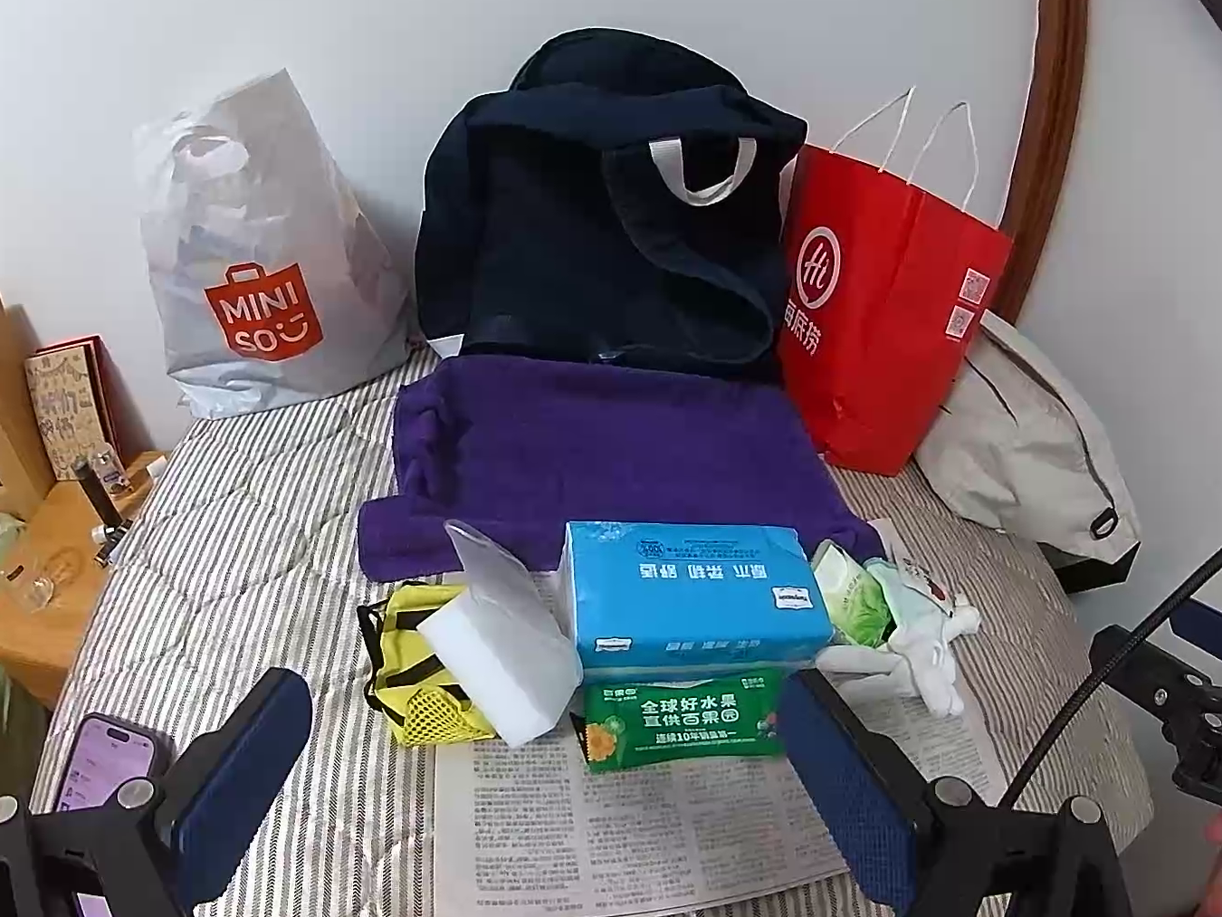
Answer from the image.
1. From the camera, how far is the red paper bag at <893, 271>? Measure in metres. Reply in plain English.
In camera coordinates, the red paper bag at <893, 271> has a depth of 0.352 m.
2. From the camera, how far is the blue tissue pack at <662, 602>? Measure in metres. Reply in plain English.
In camera coordinates, the blue tissue pack at <662, 602> has a depth of 0.295 m.
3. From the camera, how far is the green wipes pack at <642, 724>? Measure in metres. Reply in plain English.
In camera coordinates, the green wipes pack at <642, 724> has a depth of 0.295 m.
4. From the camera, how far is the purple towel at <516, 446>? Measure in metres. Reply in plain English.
In camera coordinates, the purple towel at <516, 446> has a depth of 0.465 m.
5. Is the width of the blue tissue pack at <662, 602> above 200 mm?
No
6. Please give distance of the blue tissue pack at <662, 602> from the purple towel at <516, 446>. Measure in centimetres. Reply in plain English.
The real-world distance between the blue tissue pack at <662, 602> and the purple towel at <516, 446> is approximately 21.7 cm.
